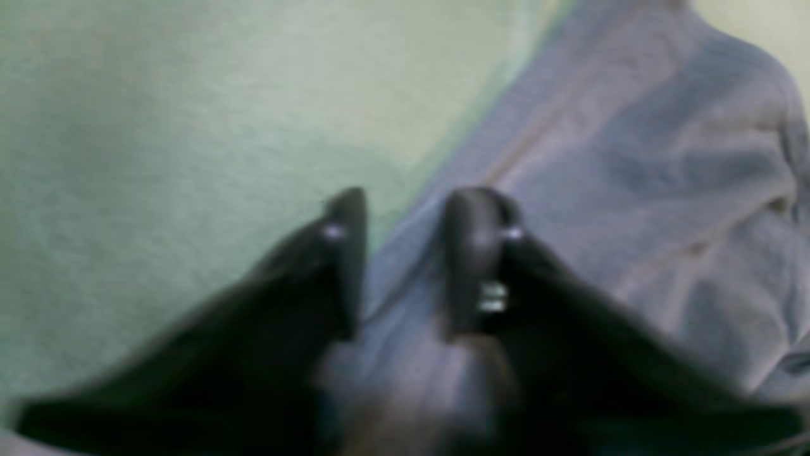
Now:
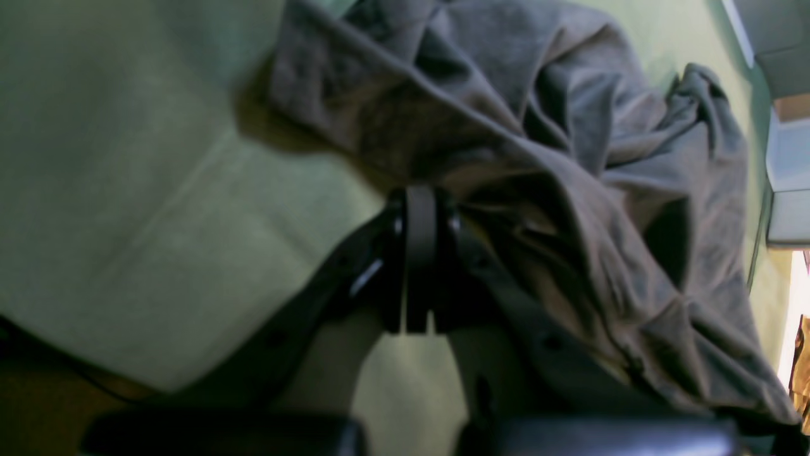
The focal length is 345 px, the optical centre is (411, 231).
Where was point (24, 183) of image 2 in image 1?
out of view
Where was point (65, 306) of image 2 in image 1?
out of view
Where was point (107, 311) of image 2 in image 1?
out of view
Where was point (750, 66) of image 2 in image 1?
out of view
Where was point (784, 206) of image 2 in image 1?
out of view
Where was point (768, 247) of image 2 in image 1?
out of view
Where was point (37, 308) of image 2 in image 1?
out of view
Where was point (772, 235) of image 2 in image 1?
out of view
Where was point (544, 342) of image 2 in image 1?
on the gripper
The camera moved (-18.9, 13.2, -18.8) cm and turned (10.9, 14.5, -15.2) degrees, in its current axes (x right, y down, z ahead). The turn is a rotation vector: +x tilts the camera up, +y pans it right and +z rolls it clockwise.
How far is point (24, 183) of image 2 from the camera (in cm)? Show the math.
In image 1: out of view, so can't triangulate
Estimated depth ≈ 11.1 cm
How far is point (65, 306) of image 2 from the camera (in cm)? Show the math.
In image 1: out of view, so can't triangulate
Estimated depth ≈ 11.4 cm
